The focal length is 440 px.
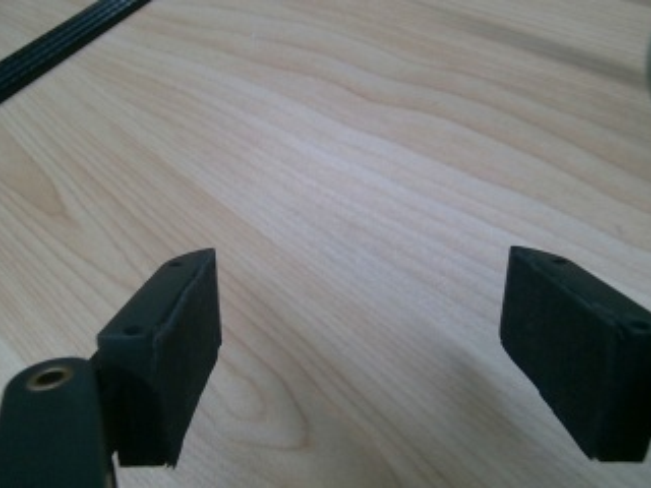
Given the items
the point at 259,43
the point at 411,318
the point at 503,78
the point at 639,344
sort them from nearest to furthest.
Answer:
the point at 639,344
the point at 411,318
the point at 503,78
the point at 259,43

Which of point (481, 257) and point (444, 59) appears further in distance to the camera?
point (444, 59)

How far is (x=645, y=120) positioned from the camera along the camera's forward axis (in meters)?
0.151

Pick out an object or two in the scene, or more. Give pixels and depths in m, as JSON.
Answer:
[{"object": "strip", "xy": [5, 72], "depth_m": 0.204}]

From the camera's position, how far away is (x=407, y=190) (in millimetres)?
148

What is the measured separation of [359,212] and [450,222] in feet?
0.096

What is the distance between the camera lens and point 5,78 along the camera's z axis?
0.661ft

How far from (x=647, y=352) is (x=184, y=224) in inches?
5.14

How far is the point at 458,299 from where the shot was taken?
0.413 feet

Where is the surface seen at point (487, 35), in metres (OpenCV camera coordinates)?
(0.067, -0.087, 0.184)

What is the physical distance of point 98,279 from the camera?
0.468 feet

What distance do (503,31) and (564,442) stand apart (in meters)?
0.159

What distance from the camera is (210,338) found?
0.088 m

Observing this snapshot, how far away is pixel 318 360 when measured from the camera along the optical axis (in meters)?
0.121

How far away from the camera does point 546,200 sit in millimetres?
140

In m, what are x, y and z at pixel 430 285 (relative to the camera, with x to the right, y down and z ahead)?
(0.030, 0.012, 0.129)

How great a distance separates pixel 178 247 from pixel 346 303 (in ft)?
0.196

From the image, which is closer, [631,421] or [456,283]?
[631,421]
